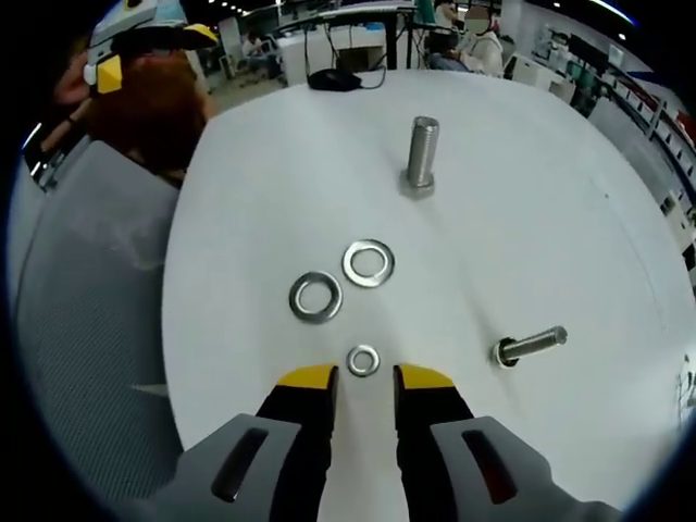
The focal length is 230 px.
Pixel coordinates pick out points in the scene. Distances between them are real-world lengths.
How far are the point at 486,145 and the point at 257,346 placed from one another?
0.317m

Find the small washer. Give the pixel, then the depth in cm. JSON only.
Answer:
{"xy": [363, 361], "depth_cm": 12.9}

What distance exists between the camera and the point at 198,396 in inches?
4.66

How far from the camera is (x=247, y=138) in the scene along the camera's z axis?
0.875ft

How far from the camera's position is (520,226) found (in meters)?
0.166

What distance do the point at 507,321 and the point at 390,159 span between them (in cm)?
17.9

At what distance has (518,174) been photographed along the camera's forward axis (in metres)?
0.200

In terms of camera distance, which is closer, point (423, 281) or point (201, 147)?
point (423, 281)

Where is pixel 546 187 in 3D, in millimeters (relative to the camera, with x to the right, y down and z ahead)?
(222, -90, 190)

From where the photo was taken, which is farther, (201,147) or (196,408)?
(201,147)

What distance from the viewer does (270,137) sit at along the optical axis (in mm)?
257

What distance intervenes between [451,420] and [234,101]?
393.3cm

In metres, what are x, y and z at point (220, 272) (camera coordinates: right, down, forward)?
(-0.111, 0.006, 0.165)

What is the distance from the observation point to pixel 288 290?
0.504ft

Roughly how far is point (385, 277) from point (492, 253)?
8.6 cm

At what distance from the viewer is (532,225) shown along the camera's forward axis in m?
0.166

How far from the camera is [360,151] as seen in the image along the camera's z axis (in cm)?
22.2

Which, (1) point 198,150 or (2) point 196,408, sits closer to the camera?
(2) point 196,408
